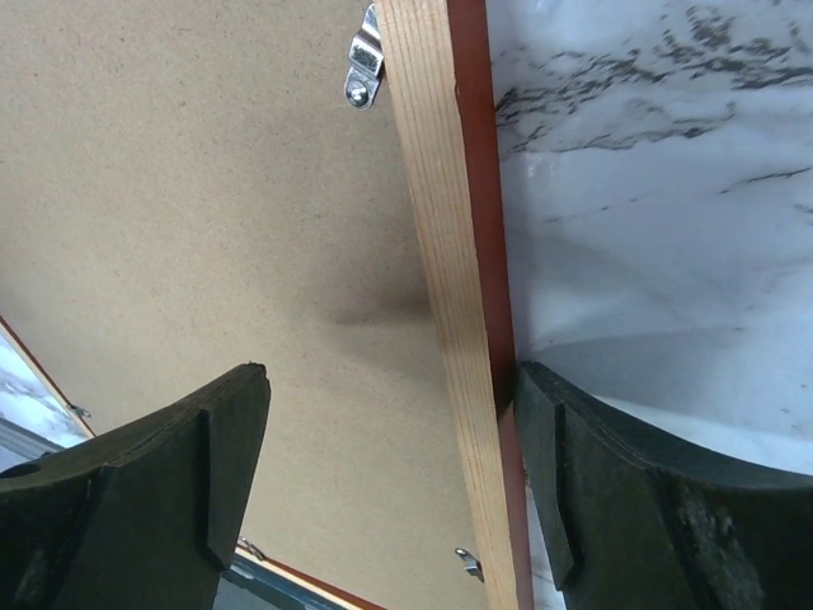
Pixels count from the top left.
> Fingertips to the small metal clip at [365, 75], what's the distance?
about 0.08 m
